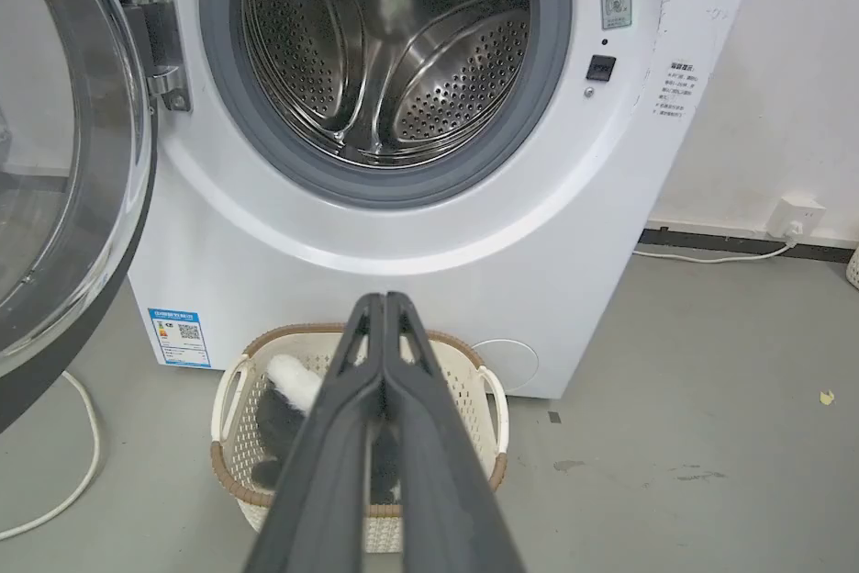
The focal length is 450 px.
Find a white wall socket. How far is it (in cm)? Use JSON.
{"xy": [797, 207], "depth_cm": 102.0}
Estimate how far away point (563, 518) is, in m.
0.561
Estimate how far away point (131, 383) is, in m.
0.674
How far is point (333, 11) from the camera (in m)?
0.709
